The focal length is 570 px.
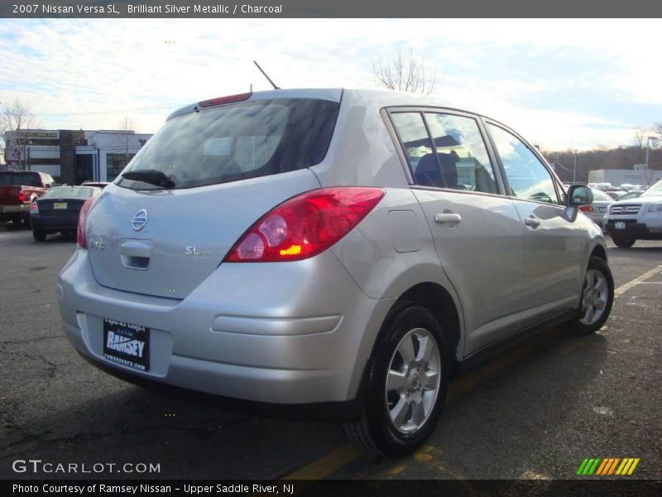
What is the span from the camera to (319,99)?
109 inches

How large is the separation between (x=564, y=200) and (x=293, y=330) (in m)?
3.21

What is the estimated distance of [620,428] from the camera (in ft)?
10.2

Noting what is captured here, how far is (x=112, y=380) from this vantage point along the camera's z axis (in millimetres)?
3795

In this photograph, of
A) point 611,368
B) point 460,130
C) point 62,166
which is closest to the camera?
point 460,130

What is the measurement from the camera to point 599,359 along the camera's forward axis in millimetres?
4336

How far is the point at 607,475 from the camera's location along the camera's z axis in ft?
8.68

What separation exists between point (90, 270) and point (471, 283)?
2009 millimetres

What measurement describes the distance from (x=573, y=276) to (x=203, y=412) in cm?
294

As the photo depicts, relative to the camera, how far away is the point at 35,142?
6569cm

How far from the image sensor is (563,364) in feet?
13.9

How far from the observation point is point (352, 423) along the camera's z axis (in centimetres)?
251

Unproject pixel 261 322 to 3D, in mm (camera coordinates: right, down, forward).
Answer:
(-268, 287, 2197)

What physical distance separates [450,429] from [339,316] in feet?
3.98

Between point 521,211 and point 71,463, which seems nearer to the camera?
point 71,463

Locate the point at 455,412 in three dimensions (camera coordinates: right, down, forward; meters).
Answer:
(0.73, 0.96, 3.31)

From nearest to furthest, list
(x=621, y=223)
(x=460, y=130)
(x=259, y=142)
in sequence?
(x=259, y=142) < (x=460, y=130) < (x=621, y=223)

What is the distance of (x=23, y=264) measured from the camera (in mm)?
9633

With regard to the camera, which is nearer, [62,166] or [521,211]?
[521,211]

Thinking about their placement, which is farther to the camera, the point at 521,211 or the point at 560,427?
the point at 521,211

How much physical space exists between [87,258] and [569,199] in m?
3.57

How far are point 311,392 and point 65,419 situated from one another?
67.2 inches

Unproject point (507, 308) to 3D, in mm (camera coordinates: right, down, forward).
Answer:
(1095, 372, 3518)
